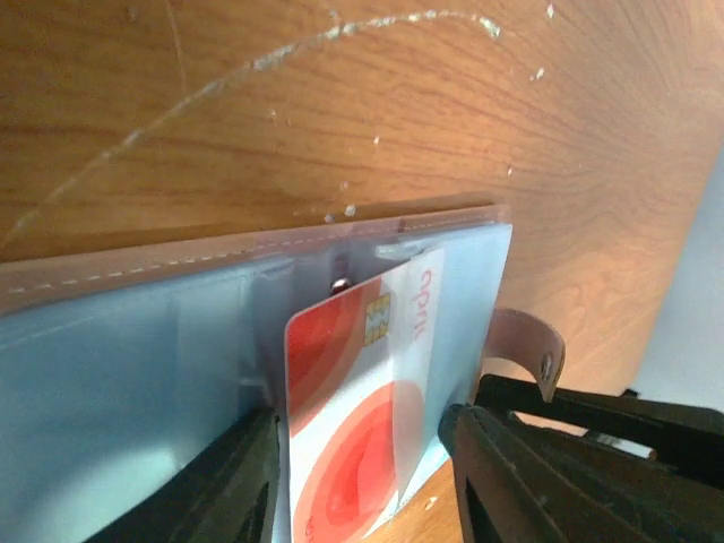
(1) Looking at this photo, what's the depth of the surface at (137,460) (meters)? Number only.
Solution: 0.079
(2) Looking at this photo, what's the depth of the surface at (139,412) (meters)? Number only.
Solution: 0.076
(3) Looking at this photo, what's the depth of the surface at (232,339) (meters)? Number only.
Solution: 0.084
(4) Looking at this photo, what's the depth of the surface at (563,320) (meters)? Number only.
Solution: 0.246
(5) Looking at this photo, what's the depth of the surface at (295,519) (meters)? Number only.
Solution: 0.101
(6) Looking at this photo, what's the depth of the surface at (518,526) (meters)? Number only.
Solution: 0.064
